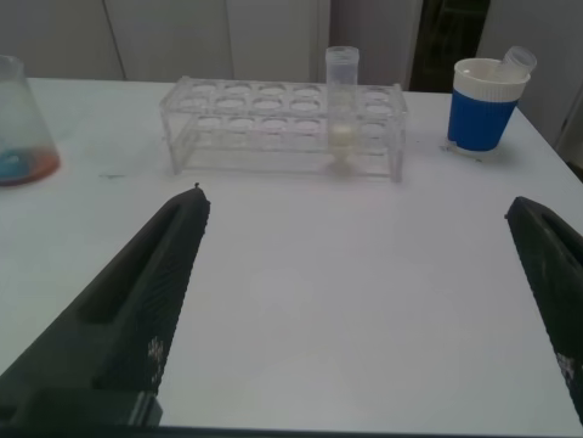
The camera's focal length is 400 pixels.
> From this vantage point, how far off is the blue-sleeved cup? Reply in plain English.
The blue-sleeved cup appears at a camera distance of 40.1 cm.
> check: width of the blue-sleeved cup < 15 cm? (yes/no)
yes
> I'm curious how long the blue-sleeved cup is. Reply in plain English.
End to end, the blue-sleeved cup spans about 10.7 cm.
